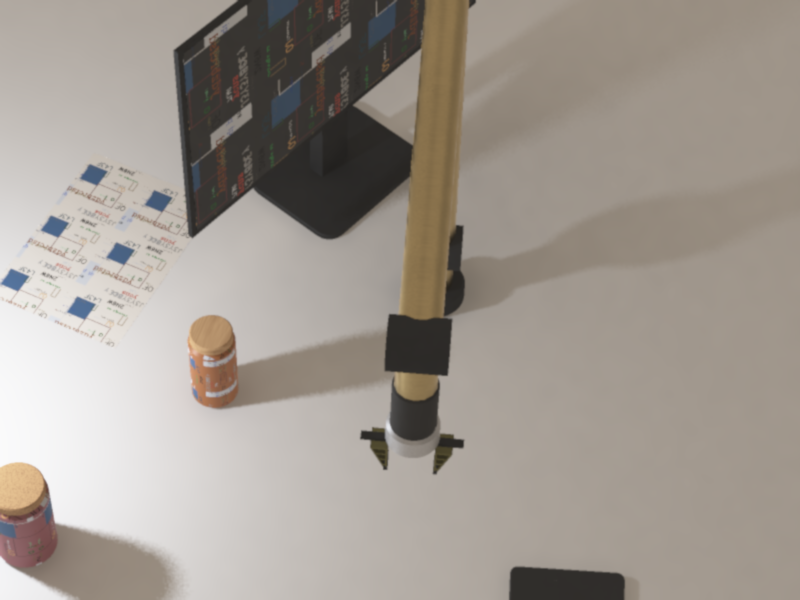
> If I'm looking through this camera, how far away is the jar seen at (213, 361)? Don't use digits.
three hundred twenty-five centimetres
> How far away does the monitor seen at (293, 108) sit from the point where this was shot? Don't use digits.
three hundred thirty-seven centimetres
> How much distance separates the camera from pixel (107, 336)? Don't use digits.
three hundred forty-one centimetres
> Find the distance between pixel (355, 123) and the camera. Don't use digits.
three hundred sixty-four centimetres
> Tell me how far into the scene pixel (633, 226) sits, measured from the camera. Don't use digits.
three hundred fifty-five centimetres
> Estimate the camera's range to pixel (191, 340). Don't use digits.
three hundred twenty-four centimetres
